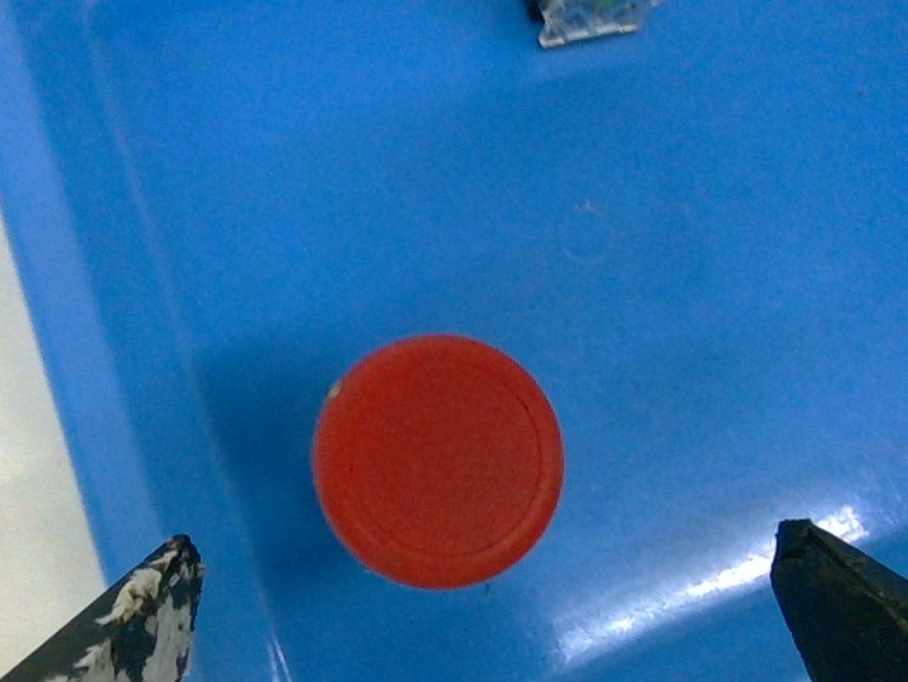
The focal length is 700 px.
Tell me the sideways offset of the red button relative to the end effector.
left: 8 mm

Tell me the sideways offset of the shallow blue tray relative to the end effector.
right: 78 mm

